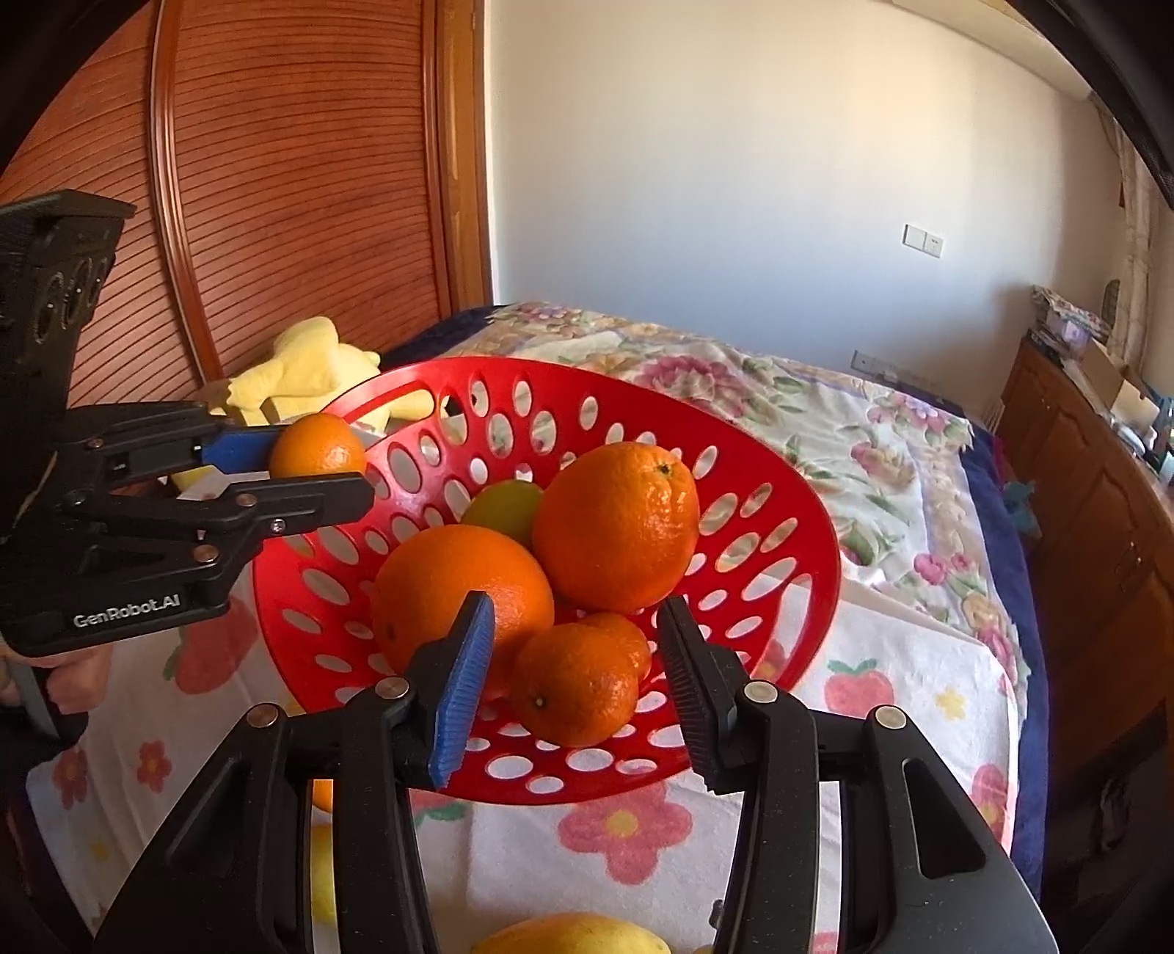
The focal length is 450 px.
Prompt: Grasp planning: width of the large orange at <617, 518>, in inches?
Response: 2.9 inches

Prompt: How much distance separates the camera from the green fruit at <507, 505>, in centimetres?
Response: 24.2 centimetres

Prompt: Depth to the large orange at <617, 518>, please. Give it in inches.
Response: 7.1 inches

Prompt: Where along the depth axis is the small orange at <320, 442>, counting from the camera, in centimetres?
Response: 14.2 centimetres

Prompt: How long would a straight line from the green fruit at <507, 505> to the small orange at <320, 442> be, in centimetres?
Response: 11.6 centimetres

